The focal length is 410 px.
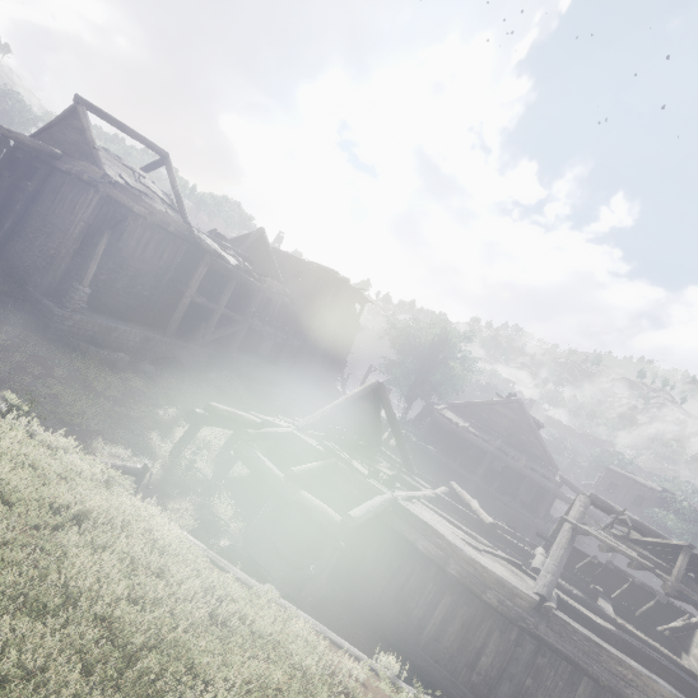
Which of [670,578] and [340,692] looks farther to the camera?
[670,578]

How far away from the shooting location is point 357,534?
12720mm

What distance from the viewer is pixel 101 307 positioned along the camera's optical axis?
19821 millimetres

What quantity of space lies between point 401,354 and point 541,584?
104 ft

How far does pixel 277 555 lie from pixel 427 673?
5.07 metres

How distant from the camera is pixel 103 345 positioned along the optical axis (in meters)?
17.7

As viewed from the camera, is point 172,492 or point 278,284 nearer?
point 172,492

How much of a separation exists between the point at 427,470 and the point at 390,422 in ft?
43.2

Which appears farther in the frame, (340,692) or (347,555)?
(347,555)

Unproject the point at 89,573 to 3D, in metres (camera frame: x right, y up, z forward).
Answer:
(-2.64, -2.29, 3.98)

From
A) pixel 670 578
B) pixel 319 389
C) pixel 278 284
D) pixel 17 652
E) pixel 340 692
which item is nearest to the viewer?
pixel 17 652

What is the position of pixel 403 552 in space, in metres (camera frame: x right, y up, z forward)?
(1.59, -6.08, 12.07)

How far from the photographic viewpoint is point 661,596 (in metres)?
14.8

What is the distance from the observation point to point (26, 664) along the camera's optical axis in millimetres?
2959

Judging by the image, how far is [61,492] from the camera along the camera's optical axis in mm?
5091

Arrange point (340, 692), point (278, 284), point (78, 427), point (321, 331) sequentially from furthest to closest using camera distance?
point (321, 331), point (278, 284), point (78, 427), point (340, 692)

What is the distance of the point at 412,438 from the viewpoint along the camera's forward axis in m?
29.2

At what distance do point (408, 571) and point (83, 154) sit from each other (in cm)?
2241

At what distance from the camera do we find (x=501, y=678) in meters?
10.1

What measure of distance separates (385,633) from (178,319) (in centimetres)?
1688

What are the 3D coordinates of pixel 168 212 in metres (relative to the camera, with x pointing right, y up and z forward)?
(-9.40, 7.08, 21.00)

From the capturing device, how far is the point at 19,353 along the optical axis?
13.8m

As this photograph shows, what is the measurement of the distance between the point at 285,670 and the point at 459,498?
17.0m
